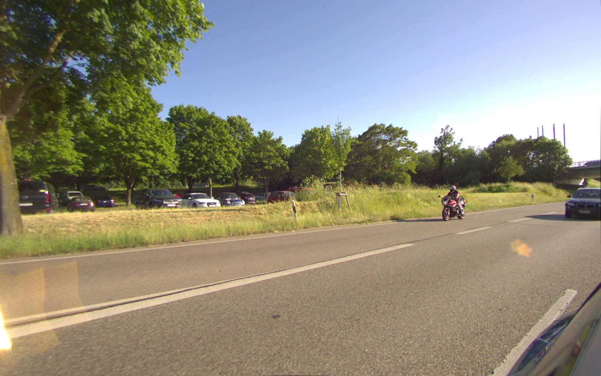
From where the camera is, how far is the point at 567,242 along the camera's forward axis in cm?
859

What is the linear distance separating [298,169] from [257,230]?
35.3 metres

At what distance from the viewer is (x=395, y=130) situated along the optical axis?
6719 centimetres

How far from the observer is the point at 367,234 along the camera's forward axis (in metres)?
10.1

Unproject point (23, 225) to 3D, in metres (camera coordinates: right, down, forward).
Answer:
(-7.85, 1.14, 8.94)

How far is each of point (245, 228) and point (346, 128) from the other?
7.87 metres

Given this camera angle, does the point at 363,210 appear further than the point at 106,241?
Yes

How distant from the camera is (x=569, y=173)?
7213 cm

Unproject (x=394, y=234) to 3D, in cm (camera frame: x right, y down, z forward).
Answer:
(321, 157, 1013)

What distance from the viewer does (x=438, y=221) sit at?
46.7 feet

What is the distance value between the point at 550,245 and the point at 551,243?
25 centimetres

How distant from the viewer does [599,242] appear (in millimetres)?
8563

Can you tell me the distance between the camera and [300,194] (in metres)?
21.7

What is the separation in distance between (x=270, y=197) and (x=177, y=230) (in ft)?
62.9

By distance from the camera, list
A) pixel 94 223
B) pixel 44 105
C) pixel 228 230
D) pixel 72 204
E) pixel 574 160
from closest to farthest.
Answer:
1. pixel 228 230
2. pixel 94 223
3. pixel 44 105
4. pixel 72 204
5. pixel 574 160

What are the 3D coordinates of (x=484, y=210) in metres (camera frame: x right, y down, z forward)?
(12.58, 1.68, 20.82)

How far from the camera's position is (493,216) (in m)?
16.5

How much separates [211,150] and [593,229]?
35.3 meters

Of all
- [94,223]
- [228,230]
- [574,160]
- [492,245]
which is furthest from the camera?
[574,160]

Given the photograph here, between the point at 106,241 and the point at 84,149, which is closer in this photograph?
the point at 106,241

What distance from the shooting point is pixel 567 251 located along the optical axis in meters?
7.36

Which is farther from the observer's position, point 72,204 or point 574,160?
point 574,160

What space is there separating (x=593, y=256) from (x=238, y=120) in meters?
57.5
